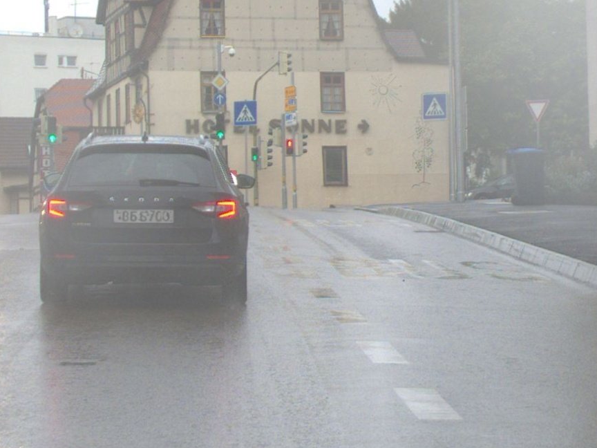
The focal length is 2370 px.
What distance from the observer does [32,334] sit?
17296 millimetres

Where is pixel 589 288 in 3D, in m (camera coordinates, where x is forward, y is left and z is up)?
(23.52, -2.88, -0.63)

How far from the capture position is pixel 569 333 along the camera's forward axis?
17.9 meters

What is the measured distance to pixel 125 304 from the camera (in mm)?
19376

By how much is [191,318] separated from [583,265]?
378 inches

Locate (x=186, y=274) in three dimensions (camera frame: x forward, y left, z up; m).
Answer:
(19.24, 0.91, -0.41)

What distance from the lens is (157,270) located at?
63.1 feet

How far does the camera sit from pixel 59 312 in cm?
1934

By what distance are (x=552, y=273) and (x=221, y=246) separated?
25.0 feet

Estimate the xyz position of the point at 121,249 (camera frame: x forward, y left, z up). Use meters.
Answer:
(19.09, 1.43, -0.21)

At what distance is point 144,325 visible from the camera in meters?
18.1

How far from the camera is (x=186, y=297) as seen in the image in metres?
19.3

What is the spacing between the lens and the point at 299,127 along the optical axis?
79.1 m

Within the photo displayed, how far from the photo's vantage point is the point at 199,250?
62.6 feet
